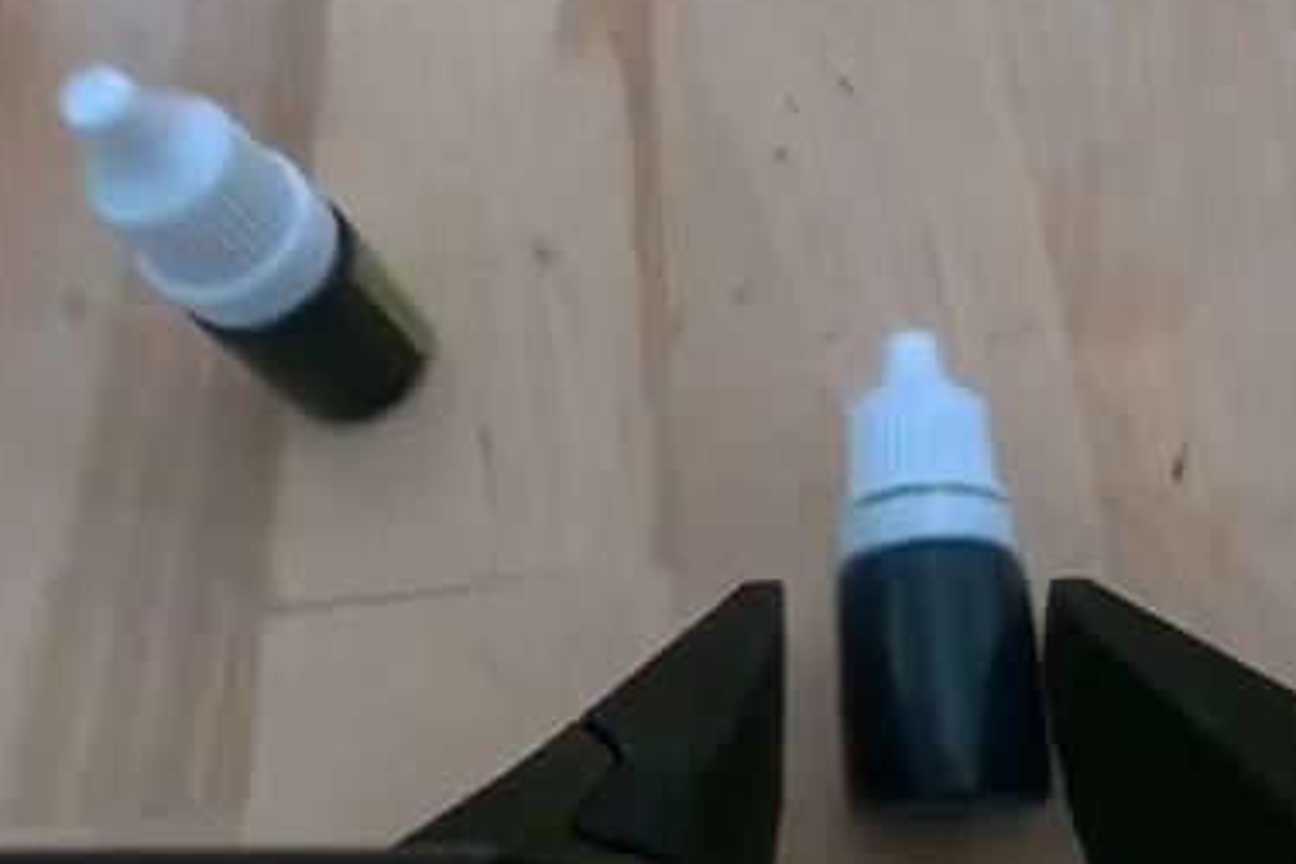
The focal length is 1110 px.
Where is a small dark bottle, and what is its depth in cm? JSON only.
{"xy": [255, 255], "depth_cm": 10.6}
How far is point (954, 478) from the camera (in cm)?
10.8
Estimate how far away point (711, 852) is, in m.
0.068
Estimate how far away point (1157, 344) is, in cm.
12.9
